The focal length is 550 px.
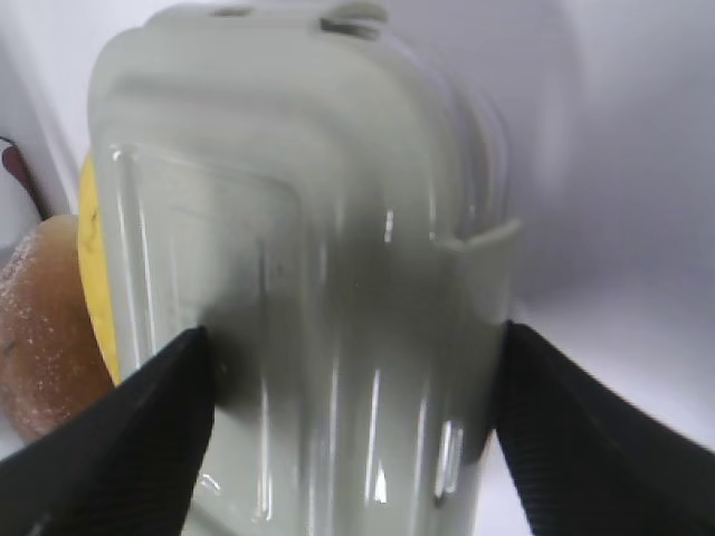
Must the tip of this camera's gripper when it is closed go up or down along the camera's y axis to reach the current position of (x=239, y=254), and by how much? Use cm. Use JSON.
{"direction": "up", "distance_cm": 2.4}

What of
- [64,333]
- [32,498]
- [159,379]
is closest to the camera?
[32,498]

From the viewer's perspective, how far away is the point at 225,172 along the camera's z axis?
0.327 ft

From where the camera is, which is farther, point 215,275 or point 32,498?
point 215,275

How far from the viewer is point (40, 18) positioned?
0.794 feet

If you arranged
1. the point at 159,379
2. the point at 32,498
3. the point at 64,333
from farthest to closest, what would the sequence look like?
the point at 64,333 > the point at 159,379 > the point at 32,498

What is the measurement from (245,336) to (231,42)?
55 millimetres

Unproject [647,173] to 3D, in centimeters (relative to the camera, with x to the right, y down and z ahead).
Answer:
(5.7, -1.5, 11.0)

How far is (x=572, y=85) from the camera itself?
115mm

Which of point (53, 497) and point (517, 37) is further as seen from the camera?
point (517, 37)

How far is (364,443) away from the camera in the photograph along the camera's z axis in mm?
100

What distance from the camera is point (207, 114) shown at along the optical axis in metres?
0.099

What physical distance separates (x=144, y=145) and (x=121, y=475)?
63mm

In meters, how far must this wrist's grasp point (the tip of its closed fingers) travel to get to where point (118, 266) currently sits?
0.060

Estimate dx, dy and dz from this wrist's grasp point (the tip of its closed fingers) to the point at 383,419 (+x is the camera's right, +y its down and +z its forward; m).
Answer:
(0.005, 0.005, -0.023)

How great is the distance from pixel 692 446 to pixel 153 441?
0.255ft

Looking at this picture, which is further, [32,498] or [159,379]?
[159,379]

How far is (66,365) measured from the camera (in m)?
0.214

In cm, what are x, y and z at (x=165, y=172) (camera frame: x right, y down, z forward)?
(-3.9, -1.5, 10.9)

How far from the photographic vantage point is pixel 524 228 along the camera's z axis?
0.423 feet

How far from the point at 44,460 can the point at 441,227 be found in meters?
0.063

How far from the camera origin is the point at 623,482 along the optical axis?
0.067 meters

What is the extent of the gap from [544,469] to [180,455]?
0.063m

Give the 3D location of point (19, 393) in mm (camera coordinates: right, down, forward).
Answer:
(-129, 55, 209)

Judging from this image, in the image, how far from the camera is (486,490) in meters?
0.156

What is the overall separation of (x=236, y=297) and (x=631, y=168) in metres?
0.083

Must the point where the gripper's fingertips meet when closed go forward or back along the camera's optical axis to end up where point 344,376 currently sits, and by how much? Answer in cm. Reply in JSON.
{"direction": "back", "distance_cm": 2.4}
